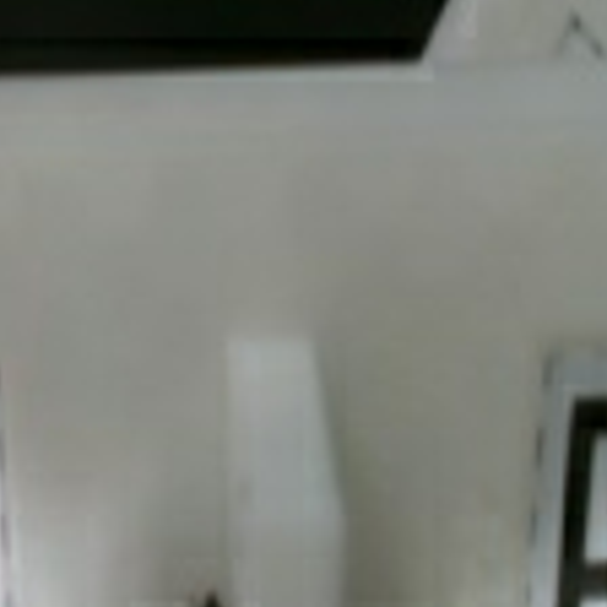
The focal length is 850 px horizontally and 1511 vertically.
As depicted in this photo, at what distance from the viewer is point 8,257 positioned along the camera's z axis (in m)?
0.07

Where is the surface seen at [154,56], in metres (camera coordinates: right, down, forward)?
(-0.024, -0.022, 0.135)

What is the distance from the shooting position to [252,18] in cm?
13.4

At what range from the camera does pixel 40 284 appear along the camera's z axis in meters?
0.07

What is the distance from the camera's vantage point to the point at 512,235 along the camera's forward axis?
77mm

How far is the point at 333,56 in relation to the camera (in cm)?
13.7

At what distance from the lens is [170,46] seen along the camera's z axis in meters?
0.14

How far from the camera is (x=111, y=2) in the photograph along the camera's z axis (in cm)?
13.3

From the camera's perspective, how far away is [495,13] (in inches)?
5.32

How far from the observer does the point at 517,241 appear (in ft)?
0.25

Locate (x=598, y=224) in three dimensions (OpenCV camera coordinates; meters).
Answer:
(0.026, -0.004, 0.078)
